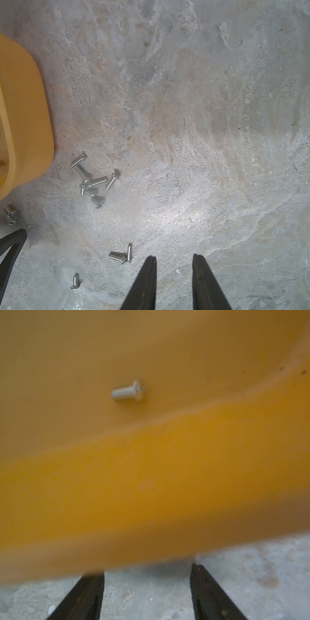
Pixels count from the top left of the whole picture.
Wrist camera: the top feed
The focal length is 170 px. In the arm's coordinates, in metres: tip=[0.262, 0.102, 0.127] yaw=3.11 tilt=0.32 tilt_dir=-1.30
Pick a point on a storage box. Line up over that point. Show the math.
Storage box: at (26, 118)
Where the gripper would land: (185, 192)
Error right in the image ≈ -0.151 m
Error up in the image ≈ 0.078 m
Image right, in the arm's axes = (cos(yaw), sin(yaw)) = (cos(3.11), sin(3.11)) = (-1.000, 0.032)
Image up, in the arm's axes = (-sin(yaw), cos(yaw)) = (-0.032, -1.000)
Move = error right × image right + error up × image up = -0.151 × (-1.000, 0.032) + 0.078 × (-0.032, -1.000) = (0.149, -0.083) m
Goal = tip + move = (0.262, 0.102) + (0.149, -0.083) = (0.411, 0.019) m
Distance to move = √(0.149² + (-0.083)²) = 0.171 m
Lined up already (within 0.02 m)? 0.171 ≥ 0.02, so no
